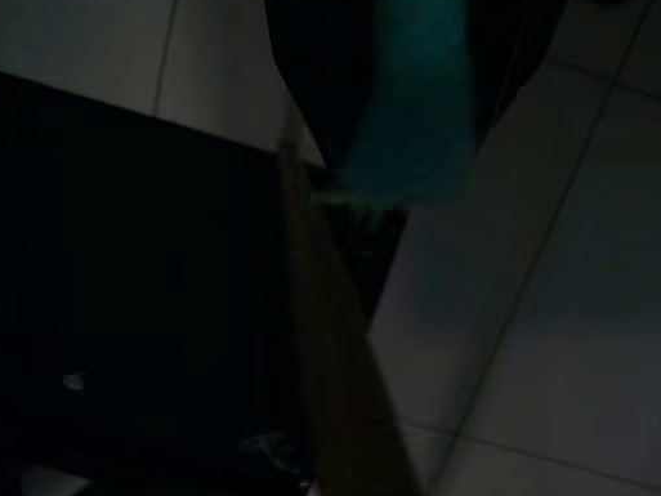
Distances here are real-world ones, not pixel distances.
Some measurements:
Point column 656, row 398 and point column 271, row 117 sit about 80.1 centimetres from each other.
Between point column 143, row 115 and point column 656, row 398, the one more in the foreground is point column 143, row 115.
Between point column 159, row 58 and point column 267, row 452, the object deeper in the scene is point column 267, row 452.
The estimated depth of point column 271, row 117 from the camera is 72.8 centimetres.
